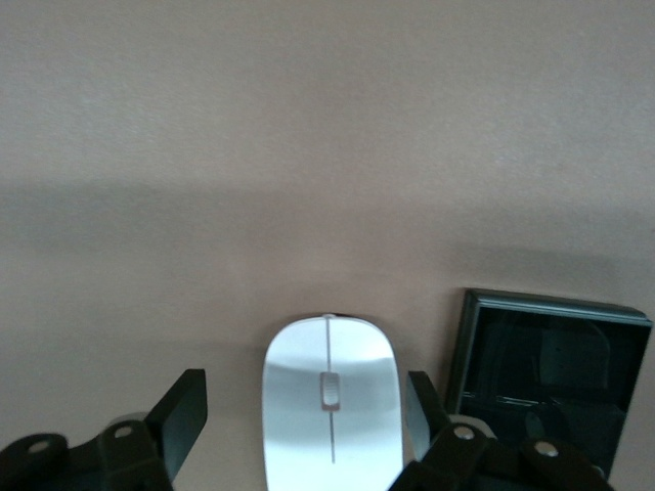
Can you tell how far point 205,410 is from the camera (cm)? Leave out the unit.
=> 15.3
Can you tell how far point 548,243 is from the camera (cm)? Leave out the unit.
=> 16.8
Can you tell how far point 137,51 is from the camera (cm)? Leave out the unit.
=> 15.9
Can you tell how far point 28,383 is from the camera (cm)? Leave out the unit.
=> 18.4
